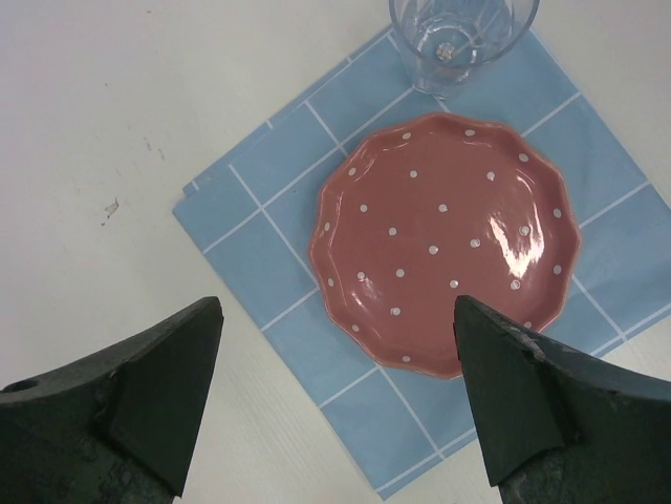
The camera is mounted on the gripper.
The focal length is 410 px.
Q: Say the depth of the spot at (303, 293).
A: about 0.342 m
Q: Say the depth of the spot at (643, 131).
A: about 0.302 m
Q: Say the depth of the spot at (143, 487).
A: about 0.090 m
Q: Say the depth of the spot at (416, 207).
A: about 0.317 m
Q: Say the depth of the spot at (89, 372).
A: about 0.082 m
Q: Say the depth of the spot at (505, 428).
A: about 0.102 m
